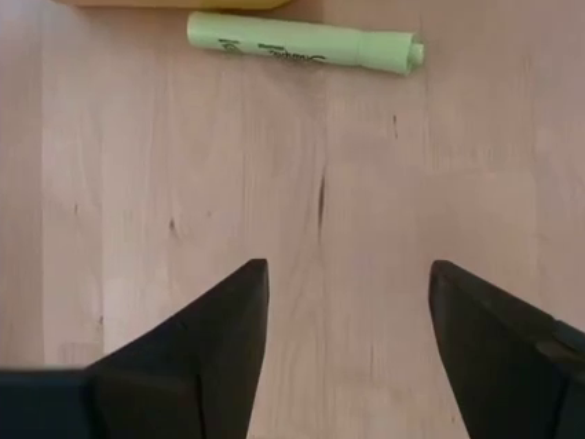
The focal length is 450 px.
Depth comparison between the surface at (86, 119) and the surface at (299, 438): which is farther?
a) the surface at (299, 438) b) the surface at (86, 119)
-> b) the surface at (86, 119)
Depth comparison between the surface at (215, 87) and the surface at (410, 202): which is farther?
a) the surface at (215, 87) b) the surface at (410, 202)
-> a) the surface at (215, 87)
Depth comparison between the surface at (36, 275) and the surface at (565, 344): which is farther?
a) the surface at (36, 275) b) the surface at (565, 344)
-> a) the surface at (36, 275)
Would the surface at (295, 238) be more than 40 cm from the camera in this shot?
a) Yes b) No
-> b) No
